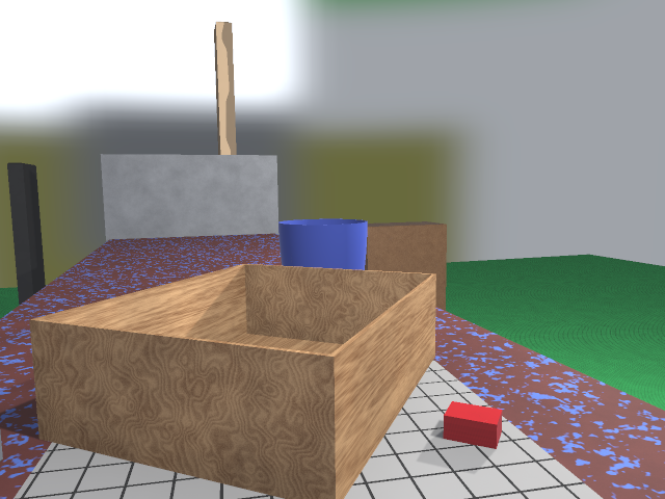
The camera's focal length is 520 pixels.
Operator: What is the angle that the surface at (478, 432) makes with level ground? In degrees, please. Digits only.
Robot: 90
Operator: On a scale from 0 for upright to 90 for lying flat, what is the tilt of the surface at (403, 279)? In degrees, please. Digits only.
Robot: 0
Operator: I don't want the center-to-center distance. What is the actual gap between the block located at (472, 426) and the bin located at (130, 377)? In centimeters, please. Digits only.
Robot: 4
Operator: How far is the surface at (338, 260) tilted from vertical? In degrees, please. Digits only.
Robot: 5
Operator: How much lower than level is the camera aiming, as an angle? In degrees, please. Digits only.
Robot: 7
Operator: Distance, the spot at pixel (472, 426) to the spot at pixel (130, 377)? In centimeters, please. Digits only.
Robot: 21
